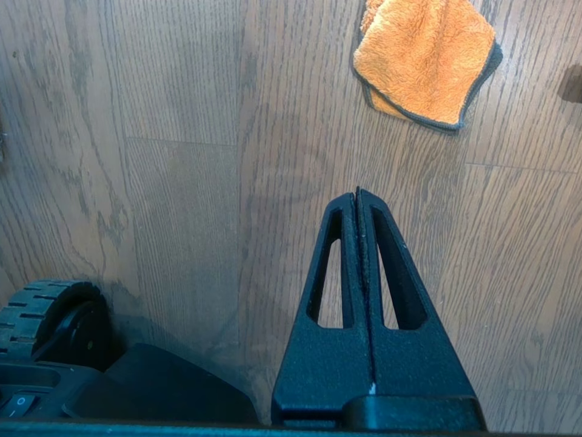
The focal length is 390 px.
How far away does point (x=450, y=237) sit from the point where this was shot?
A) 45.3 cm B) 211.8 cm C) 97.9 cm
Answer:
A)
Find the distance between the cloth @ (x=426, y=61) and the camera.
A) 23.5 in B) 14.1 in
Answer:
B)
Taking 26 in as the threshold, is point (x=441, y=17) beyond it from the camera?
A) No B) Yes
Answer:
A)
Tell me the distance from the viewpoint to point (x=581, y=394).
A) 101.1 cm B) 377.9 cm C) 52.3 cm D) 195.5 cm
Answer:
C)
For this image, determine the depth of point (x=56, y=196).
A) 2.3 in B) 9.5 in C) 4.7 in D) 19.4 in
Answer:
D)
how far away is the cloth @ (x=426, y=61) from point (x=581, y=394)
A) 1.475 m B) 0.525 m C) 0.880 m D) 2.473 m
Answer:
B)
